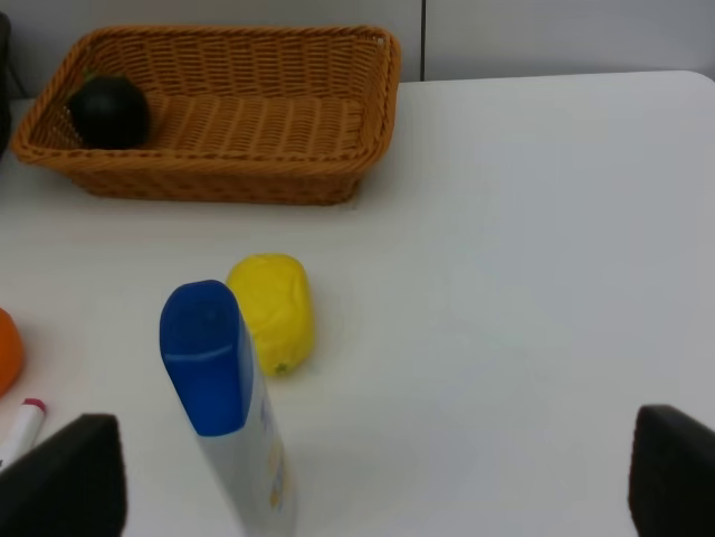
**With the camera held level facing north, which way from centre lies the blue-capped bottle near (x=205, y=338), east or west?**
West

**If this photo were rotated 90 degrees clockwise, would the blue-capped bottle near (x=205, y=338) end up nearer the bottom or top?**
Top

**Suppose a leash fixed at the camera lets a toy go as far as the lemon near (x=269, y=282) at most. Could the toy get to the blue-capped bottle near (x=205, y=338)?**
Yes

